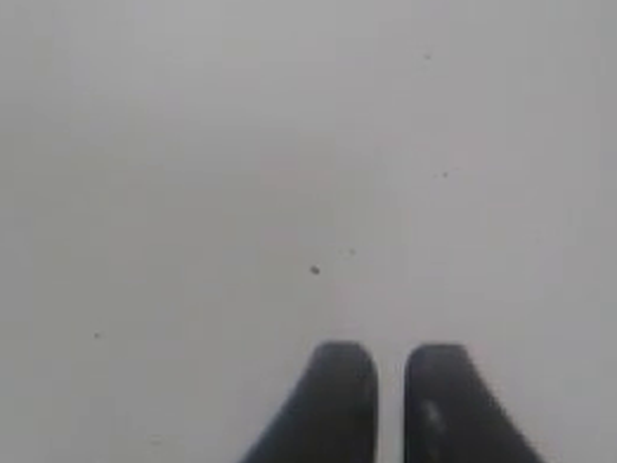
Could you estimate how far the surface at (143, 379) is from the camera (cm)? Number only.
74.1

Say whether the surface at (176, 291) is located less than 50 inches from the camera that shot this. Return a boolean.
True

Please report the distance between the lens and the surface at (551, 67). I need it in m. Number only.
0.771

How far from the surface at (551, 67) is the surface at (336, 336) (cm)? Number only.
23.2

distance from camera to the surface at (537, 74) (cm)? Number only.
77.1

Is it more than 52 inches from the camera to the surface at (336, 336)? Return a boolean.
False

